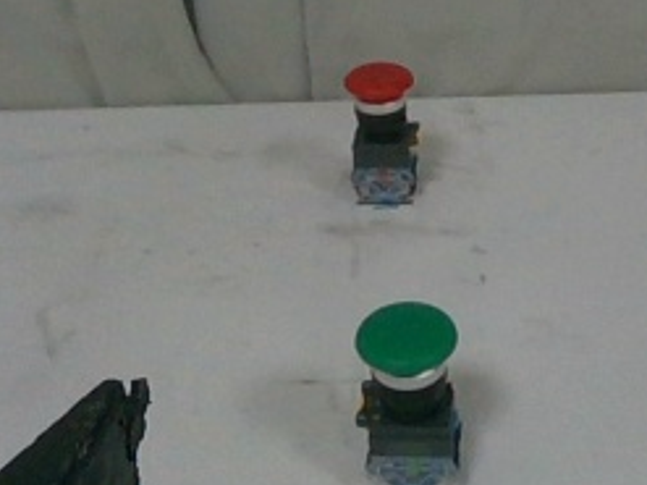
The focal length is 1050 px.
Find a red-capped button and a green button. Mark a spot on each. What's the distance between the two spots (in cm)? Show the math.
Red-capped button: pixel (373, 85), depth ≈ 56.5 cm
Green button: pixel (409, 336), depth ≈ 38.5 cm
Difference across the image ≈ 10.7 cm
Depth difference = 56.5 - 38.5 = 18.0 cm
Total distance = sqrt(difference across the image^2 + depth difference^2) = sqrt(10.7^2 + 18.0^2) = 20.9 cm
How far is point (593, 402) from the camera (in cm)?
45.9
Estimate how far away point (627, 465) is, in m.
0.427
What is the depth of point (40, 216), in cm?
59.8
